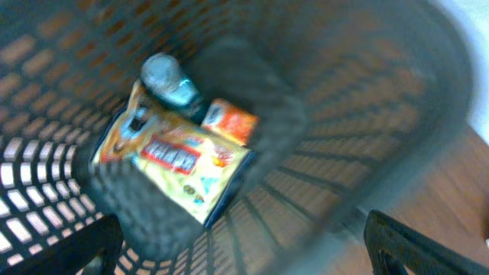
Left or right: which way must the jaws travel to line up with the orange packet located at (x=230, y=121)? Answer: left
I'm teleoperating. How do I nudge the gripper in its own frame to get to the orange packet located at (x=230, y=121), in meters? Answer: left by 0.023 meters / down by 0.076 meters / forward by 0.288 meters
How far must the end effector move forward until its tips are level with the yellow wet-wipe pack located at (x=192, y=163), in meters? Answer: ~0.248 meters
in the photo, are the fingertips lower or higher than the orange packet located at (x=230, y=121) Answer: lower
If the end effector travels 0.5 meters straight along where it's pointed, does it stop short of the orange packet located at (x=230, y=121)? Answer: no
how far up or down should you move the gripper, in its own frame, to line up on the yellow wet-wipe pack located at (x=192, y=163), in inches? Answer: down by 5.0 inches
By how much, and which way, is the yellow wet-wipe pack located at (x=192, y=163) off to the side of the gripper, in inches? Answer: left by 3.1 inches
